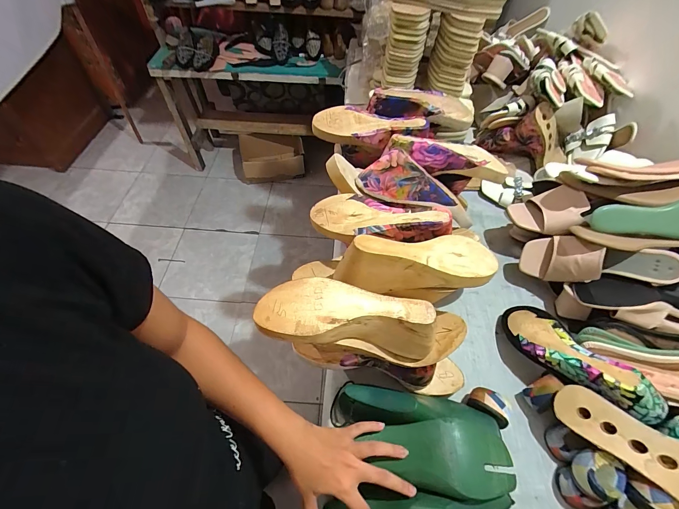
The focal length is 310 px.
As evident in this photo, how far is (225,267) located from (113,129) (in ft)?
5.371

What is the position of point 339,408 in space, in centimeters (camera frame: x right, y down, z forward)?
(0.0, 25.1, 50.2)

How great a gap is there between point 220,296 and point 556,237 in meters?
1.328

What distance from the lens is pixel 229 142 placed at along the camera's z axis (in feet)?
7.208

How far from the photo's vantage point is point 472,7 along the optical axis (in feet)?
2.124

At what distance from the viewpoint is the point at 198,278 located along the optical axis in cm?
150.4

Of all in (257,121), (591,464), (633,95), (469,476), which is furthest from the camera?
(257,121)

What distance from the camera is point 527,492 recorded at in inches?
17.79

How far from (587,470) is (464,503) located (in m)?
0.192

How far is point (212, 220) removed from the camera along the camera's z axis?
1731mm

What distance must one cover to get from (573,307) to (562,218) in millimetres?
177

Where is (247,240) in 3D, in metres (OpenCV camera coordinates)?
(-0.507, -0.079, 1.706)

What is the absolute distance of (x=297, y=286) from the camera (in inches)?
15.39

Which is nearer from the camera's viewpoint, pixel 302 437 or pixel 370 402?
pixel 302 437

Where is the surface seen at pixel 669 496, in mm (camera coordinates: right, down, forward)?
(409, 300, 384)

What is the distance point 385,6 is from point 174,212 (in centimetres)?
145.5

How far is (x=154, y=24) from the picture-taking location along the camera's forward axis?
1594 mm

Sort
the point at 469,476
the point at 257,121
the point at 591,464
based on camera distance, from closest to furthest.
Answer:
the point at 469,476
the point at 591,464
the point at 257,121

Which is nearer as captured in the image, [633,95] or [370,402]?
[370,402]

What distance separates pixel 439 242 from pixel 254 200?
154.8 centimetres

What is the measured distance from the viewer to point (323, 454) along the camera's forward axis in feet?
1.200

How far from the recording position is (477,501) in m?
0.373

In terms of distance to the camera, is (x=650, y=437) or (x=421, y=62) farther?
(x=421, y=62)
